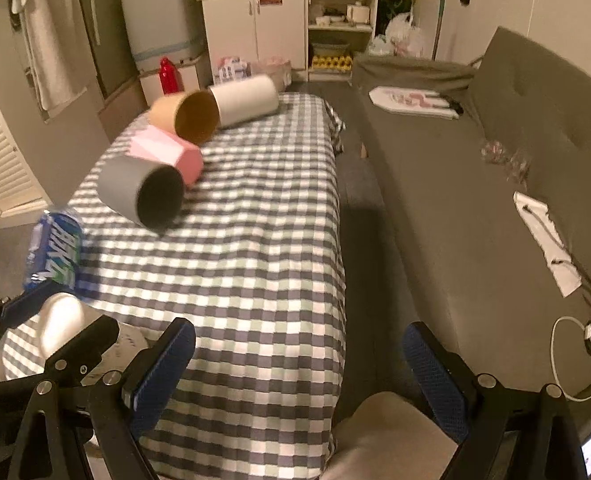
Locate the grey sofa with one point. 522,160
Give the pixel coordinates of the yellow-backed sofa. not in this picture
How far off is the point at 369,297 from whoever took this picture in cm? 79.3
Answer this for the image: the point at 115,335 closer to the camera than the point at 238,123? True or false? true
